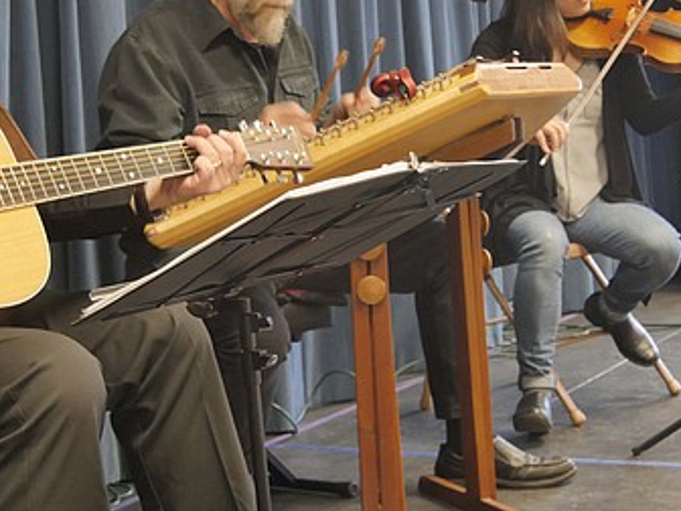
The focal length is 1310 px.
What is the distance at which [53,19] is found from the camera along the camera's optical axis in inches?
122

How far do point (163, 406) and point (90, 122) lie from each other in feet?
4.39

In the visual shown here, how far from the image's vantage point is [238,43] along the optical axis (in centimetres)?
266

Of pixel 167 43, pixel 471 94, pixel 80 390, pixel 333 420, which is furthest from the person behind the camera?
pixel 333 420

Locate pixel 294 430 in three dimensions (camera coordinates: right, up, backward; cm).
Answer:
(-13, -49, -365)

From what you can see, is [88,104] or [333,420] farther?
[333,420]

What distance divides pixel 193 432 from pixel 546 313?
4.94 ft

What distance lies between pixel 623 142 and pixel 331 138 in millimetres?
1531

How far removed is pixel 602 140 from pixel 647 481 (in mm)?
1051

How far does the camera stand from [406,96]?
7.27ft

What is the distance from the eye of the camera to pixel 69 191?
1946mm

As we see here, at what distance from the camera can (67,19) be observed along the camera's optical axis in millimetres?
3048

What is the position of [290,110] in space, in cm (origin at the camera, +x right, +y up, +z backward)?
(-9, 28, -250)

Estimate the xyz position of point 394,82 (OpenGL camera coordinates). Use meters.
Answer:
(0.09, 0.30, -2.25)

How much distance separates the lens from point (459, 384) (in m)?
2.61

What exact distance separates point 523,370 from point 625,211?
20.5 inches

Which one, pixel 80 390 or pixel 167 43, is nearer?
pixel 80 390

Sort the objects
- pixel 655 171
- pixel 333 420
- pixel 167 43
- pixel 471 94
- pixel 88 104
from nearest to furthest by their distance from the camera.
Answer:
pixel 471 94 < pixel 167 43 < pixel 88 104 < pixel 333 420 < pixel 655 171

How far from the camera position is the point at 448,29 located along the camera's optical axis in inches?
186

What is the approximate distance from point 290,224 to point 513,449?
1540 millimetres

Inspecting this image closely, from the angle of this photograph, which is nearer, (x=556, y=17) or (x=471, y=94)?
(x=471, y=94)

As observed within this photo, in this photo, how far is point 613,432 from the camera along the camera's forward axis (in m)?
3.31

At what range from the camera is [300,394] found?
153 inches
